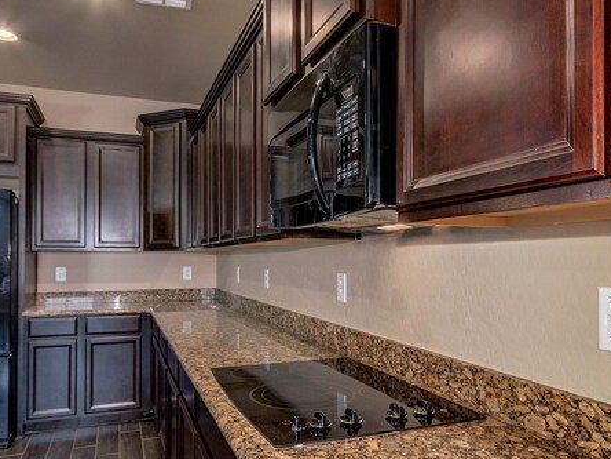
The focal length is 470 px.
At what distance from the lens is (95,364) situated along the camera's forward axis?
3.54m

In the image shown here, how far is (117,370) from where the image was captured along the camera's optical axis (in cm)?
359

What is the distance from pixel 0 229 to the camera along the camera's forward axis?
10.4 ft

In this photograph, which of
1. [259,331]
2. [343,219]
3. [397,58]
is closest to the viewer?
[397,58]

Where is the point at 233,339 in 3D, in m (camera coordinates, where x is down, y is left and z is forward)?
(0.53, 0.34, 2.22)

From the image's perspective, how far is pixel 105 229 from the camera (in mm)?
3858

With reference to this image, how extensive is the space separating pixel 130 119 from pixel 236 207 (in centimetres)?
244

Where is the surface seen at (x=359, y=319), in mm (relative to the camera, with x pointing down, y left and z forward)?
(347, -209, 1817)

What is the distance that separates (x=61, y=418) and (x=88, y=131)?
7.41ft

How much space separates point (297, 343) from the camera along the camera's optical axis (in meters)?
2.16

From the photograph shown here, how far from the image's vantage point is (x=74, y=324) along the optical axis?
350 centimetres

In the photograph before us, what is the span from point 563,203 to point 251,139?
162 centimetres

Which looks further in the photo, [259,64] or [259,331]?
[259,331]

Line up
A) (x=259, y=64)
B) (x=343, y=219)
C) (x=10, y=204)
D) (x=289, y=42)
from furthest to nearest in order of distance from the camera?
(x=10, y=204) → (x=259, y=64) → (x=289, y=42) → (x=343, y=219)

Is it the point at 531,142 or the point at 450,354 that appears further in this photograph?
the point at 450,354

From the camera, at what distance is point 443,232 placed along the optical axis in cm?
138

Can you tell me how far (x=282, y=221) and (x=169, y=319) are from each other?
168 centimetres

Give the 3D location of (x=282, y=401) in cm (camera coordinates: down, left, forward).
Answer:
(47, 6, 128)

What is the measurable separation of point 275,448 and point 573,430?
0.61 metres

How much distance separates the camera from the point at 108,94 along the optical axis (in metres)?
4.15

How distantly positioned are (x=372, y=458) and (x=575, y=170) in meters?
0.64

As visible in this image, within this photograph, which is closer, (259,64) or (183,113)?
(259,64)

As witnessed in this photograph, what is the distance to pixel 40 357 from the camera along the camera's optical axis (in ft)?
11.2
